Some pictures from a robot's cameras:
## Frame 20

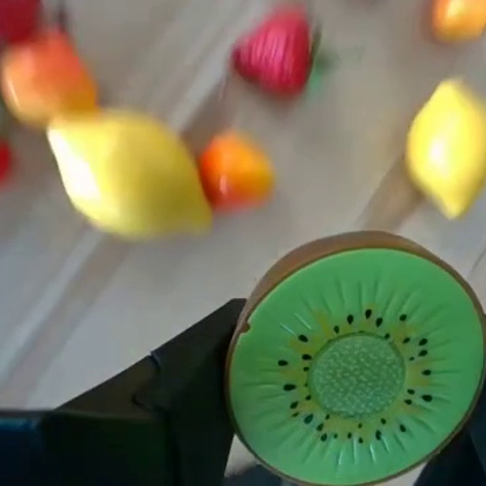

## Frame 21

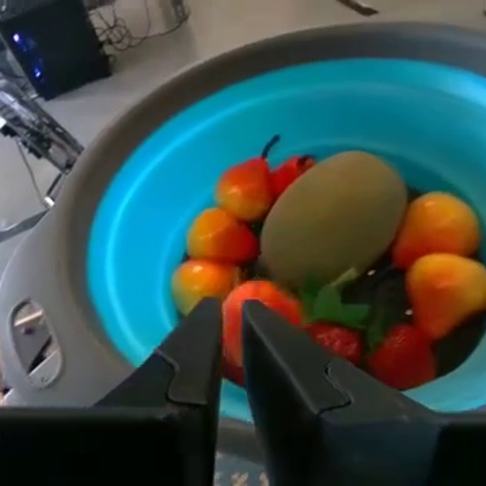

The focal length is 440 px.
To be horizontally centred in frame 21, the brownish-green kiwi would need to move left.
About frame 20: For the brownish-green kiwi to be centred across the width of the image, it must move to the left.
